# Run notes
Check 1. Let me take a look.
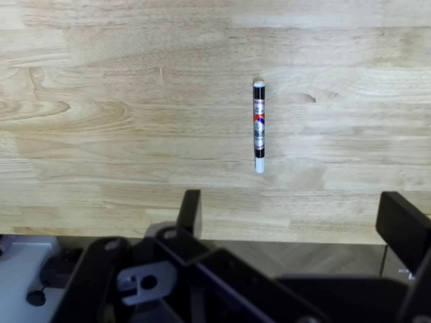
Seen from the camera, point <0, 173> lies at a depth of 599 millimeters.
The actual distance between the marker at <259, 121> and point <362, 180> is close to 208 millimeters.
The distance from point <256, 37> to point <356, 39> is 132 millimeters.
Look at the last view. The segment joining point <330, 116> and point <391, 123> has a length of 91 millimeters.
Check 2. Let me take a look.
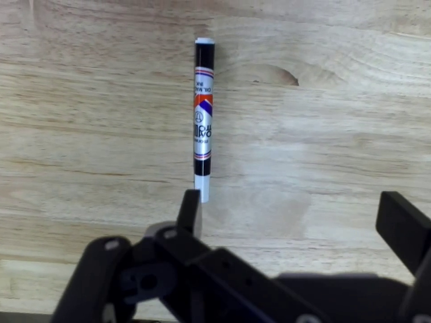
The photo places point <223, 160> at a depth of 313 millimeters.
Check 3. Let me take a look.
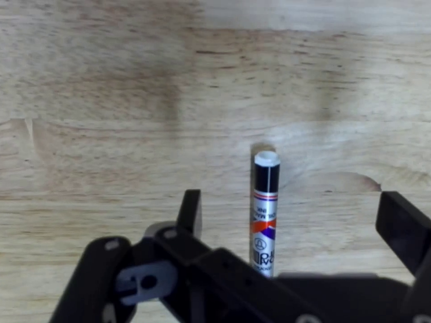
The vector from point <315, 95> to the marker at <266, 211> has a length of 78 millimeters.
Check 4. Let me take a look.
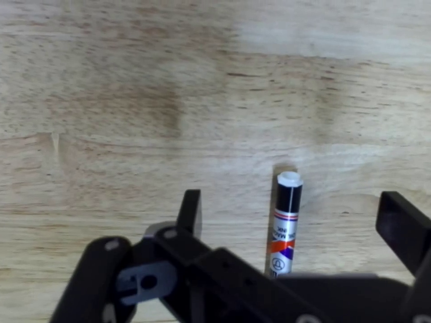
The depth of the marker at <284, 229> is 210 millimeters.
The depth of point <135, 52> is 181 millimeters.
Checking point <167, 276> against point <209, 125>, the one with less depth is point <167, 276>.
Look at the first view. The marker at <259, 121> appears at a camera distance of 483 millimeters.
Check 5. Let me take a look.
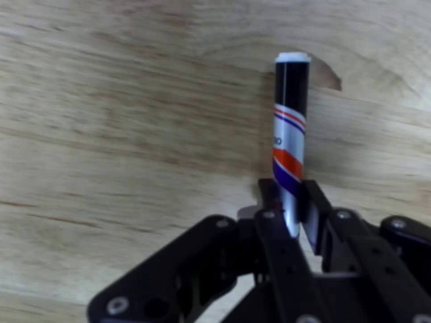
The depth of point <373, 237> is 104 millimeters.
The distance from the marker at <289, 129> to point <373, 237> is 66 millimeters.
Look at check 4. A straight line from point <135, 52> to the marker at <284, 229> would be 139 millimeters long.
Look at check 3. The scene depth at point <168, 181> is 217 millimeters.
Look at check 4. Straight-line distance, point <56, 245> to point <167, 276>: 141 millimeters.
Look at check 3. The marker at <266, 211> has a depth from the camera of 210 millimeters.
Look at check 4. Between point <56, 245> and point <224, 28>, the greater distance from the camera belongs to point <56, 245>.
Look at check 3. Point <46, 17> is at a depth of 174 millimeters.
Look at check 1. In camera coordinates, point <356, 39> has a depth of 429 millimeters.
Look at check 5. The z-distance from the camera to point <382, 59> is 167 millimeters.
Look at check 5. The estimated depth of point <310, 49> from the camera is 166 millimeters.
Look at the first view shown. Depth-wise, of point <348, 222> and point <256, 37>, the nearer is point <256, 37>.
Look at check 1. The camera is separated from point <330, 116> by 486 millimeters.
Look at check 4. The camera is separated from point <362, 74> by 191 millimeters.
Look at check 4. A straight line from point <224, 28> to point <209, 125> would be 54 millimeters long.
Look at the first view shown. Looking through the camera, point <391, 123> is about 481 millimeters away.
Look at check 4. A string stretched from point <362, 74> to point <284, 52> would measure 49 millimeters.
